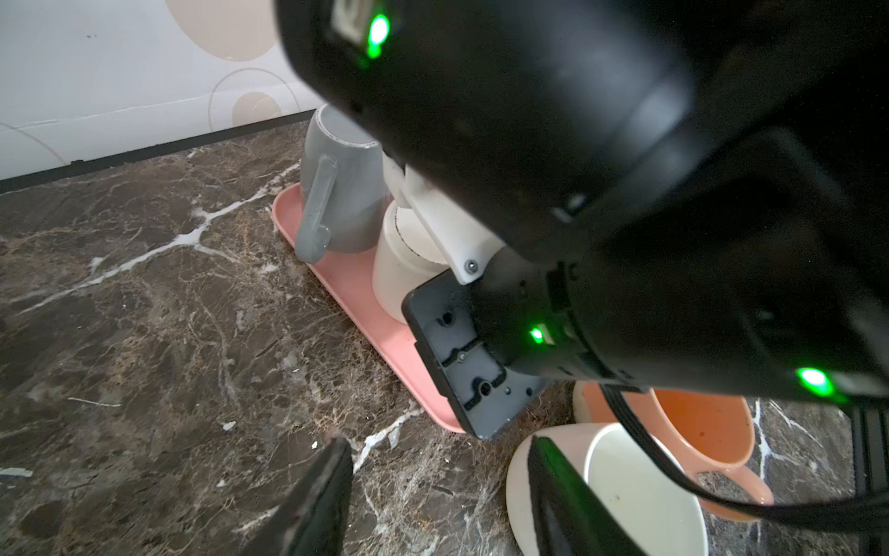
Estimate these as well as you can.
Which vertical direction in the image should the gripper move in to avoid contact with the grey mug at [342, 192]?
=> down
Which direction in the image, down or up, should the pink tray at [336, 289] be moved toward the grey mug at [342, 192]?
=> up
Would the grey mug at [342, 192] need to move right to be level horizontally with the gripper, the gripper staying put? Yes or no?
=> Yes
